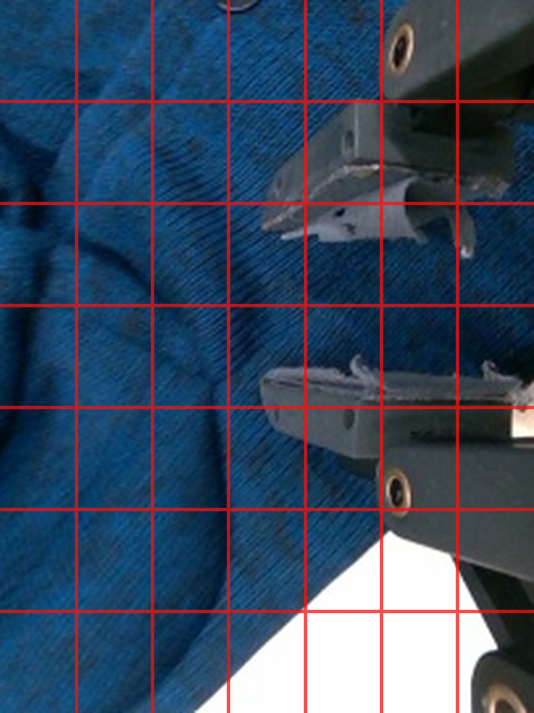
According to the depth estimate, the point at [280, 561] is 98 millimeters from the camera.
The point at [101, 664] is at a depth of 105 millimeters.
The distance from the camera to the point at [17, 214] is 123 millimeters.
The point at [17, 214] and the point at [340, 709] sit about 123 millimeters from each other.
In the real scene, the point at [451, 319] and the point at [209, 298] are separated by 41 millimeters, point to point.
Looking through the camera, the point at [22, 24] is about 137 millimeters away.
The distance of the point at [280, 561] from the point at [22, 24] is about 136 millimeters.
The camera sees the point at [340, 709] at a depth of 117 millimeters.
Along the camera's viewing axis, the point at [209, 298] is 102 millimeters out.
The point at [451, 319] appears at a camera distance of 90 millimeters.
